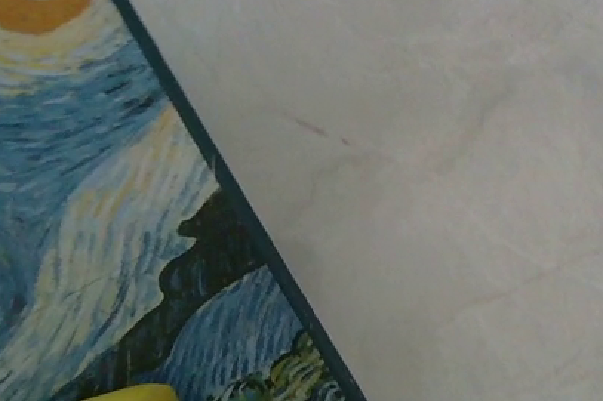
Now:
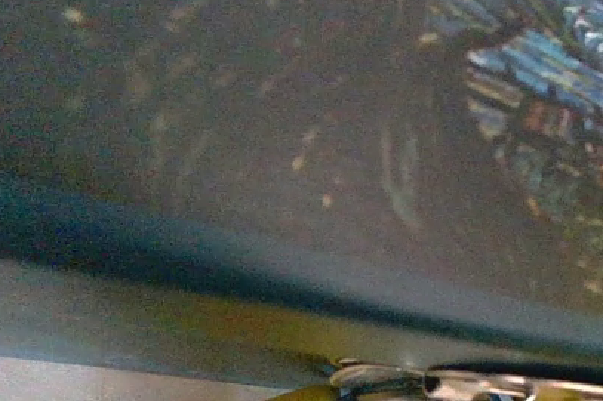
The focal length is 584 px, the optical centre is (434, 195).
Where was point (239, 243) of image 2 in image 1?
out of view
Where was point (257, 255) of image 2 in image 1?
out of view
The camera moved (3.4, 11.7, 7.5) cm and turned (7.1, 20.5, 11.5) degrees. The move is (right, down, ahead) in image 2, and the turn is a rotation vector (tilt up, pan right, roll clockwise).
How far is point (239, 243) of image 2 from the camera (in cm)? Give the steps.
Same point in image 1: out of view, so can't triangulate
Depth by eye ≈ 4.0 cm
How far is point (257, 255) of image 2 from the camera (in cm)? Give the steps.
Same point in image 1: out of view, so can't triangulate
Depth by eye ≈ 4.1 cm
